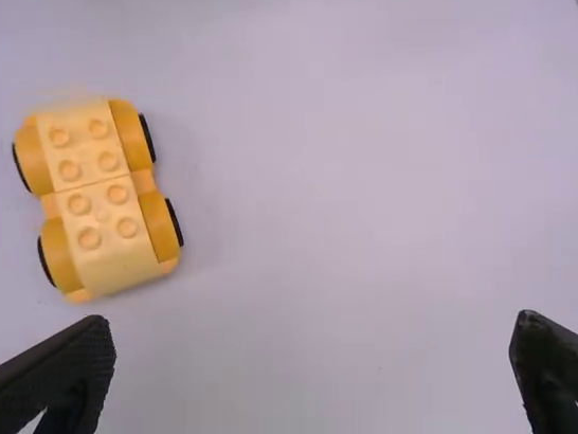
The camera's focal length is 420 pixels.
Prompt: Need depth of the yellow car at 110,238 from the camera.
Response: 18.2 cm

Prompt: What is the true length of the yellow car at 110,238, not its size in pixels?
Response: 8.8 cm

